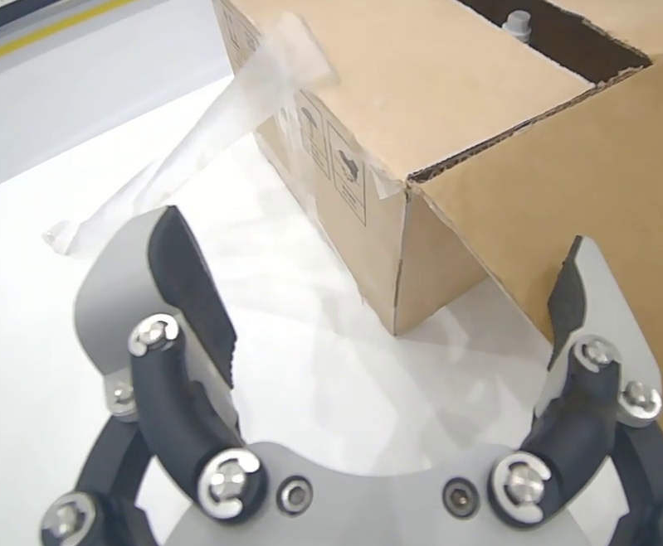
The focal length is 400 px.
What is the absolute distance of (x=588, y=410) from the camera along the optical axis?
0.235ft

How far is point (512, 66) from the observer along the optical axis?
17.6cm

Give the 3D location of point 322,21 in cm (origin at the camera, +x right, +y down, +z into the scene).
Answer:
(-0.6, -14.1, 20.7)

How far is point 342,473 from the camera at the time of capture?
0.215 feet

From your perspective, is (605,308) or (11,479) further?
(11,479)

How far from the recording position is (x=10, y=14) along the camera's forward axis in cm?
165.9

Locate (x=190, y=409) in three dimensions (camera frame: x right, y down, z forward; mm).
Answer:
(-26, 25, 78)

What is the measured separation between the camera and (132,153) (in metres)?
0.396

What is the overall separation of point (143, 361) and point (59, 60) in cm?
203.8

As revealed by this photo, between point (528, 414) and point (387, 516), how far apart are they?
0.754 ft

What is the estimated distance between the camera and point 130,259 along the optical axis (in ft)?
0.313

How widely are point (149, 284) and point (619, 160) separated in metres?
0.173

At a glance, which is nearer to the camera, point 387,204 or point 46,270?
point 387,204

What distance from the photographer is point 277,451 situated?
70 millimetres

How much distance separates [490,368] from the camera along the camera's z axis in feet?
0.875

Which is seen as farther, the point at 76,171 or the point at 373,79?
the point at 76,171

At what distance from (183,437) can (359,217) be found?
15.3 cm

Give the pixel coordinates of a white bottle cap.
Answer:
[517, 24]
